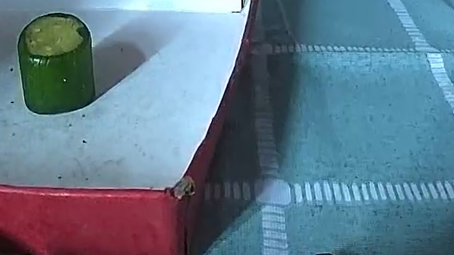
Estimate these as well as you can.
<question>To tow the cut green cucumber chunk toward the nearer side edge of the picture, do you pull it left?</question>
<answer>yes</answer>
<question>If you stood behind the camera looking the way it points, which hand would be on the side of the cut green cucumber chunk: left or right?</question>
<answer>left</answer>
